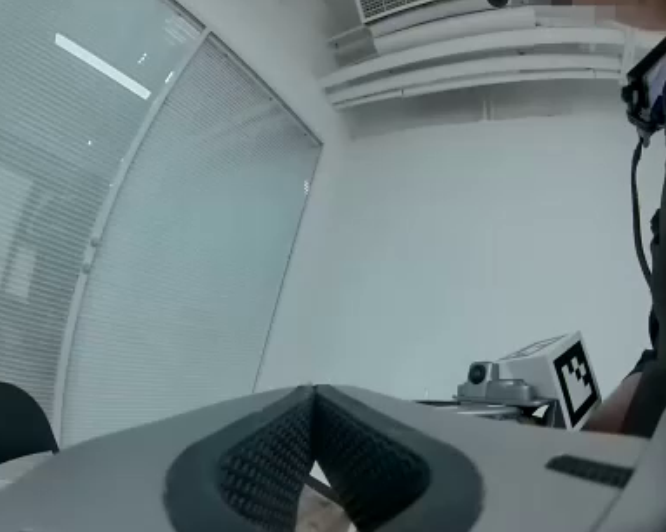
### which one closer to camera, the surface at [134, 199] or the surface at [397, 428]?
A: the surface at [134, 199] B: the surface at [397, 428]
B

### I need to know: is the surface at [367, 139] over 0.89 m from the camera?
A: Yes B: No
A

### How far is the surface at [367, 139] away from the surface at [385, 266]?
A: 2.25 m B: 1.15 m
B

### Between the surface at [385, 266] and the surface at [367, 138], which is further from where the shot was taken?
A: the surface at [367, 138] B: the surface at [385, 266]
A

